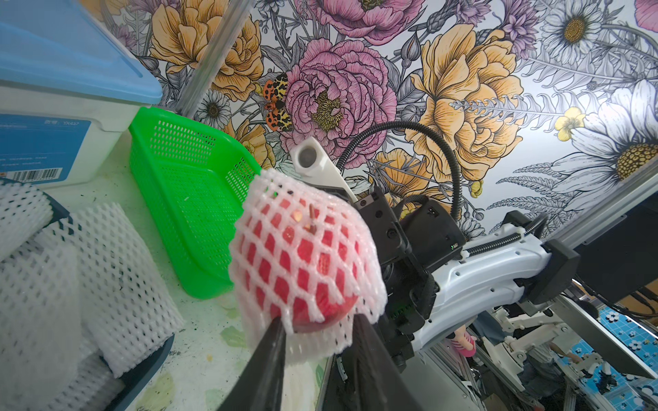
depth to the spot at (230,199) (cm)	56.3
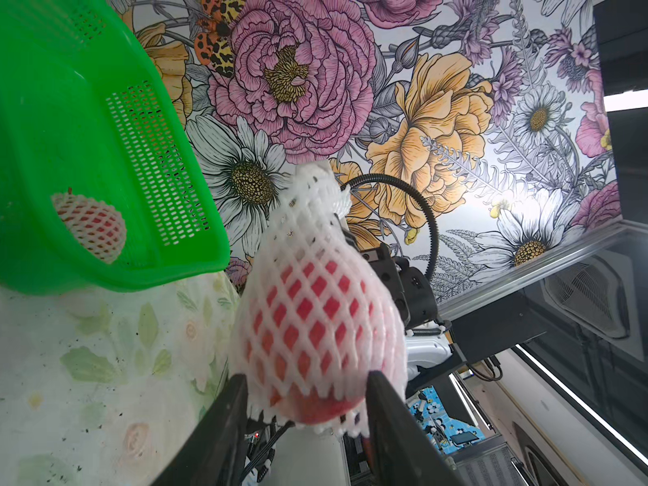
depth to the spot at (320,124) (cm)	59.7
